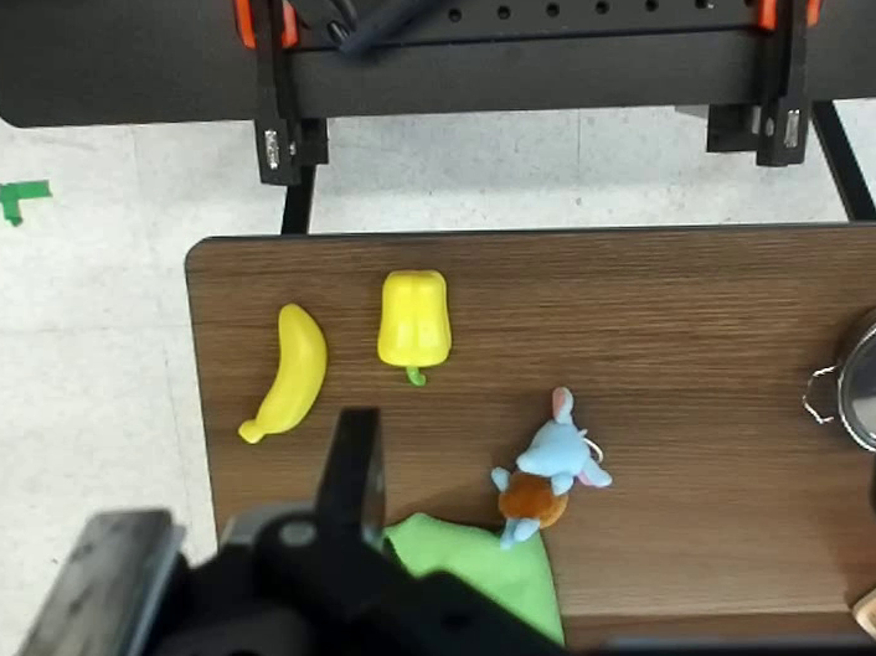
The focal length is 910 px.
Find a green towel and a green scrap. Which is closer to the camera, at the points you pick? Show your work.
Green towel: at (438, 545), depth: about 61.9 cm
Green scrap: at (25, 189), depth: about 125.4 cm
Comparison: 61.9 < 125.4
Closer: green towel
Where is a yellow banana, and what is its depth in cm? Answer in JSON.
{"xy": [300, 362], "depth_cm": 56.8}
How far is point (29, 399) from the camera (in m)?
1.368
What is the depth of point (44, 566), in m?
1.470
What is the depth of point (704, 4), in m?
0.475
